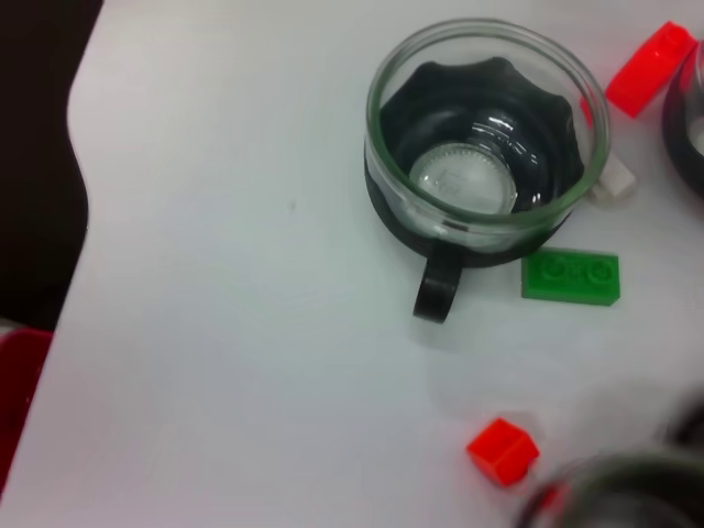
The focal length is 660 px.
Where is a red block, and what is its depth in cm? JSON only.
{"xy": [503, 449], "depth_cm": 21.5}
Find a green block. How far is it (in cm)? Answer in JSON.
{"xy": [571, 276], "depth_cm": 24.0}
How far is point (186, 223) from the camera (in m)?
0.252
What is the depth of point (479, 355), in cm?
23.6
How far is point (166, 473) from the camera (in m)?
0.220
